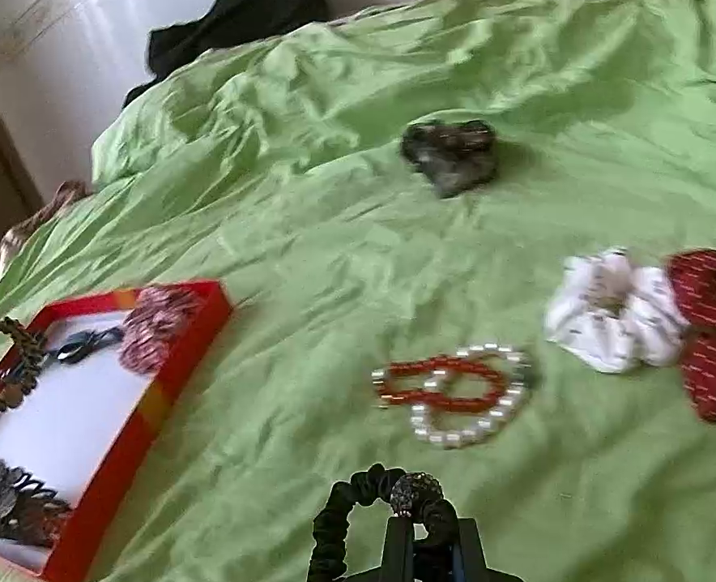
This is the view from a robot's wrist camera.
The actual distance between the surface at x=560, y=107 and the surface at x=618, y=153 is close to 8.4 cm.
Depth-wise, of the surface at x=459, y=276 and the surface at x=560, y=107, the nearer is the surface at x=459, y=276.
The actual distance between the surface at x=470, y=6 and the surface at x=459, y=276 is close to 38.9 cm.
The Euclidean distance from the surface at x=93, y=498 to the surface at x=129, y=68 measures 106.8 cm.
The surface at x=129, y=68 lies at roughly 100.5 cm from the camera.
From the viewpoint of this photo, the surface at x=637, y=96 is 45.7 cm away.
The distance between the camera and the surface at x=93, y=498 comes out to 25.2 cm.
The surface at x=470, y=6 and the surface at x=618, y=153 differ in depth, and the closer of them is the surface at x=618, y=153.
